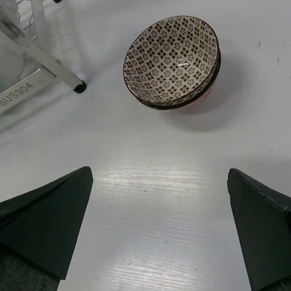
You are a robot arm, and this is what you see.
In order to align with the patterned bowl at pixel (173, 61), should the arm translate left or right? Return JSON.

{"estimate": "right"}

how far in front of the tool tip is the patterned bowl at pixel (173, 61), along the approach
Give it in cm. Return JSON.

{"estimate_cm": 21.6}

